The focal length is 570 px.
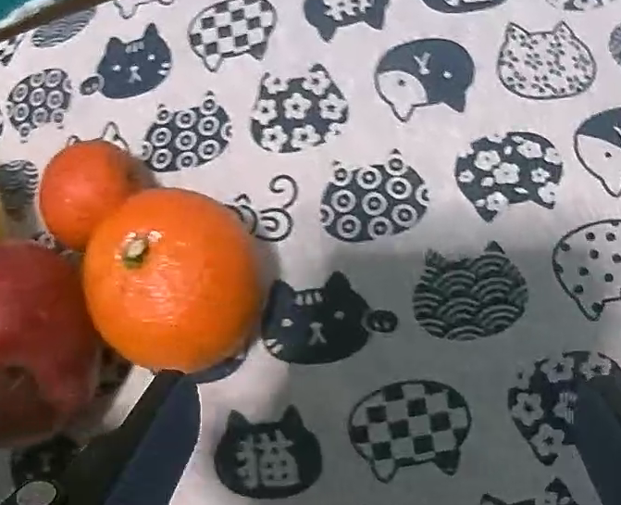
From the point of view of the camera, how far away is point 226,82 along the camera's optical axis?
240 millimetres

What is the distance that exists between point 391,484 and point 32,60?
25.9cm

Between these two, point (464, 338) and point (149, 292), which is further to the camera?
point (464, 338)

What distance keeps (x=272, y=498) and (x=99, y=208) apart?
121 mm

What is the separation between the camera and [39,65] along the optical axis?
0.260m

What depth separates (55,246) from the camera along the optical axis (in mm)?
239

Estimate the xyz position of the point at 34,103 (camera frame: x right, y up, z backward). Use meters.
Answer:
(-0.141, 0.073, -0.259)

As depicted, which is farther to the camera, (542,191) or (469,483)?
(542,191)

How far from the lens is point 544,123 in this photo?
20.6cm

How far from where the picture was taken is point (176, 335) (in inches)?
6.84

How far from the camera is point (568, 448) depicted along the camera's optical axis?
0.167 metres

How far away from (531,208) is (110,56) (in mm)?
203

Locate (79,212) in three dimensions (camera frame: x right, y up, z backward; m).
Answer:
(-0.087, 0.014, -0.202)

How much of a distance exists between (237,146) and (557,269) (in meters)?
0.136

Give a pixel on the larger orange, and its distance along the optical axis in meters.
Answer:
(169, 279), 0.170 meters

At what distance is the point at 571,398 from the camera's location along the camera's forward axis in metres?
0.173

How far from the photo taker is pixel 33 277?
17.8 cm

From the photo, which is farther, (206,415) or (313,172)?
(313,172)
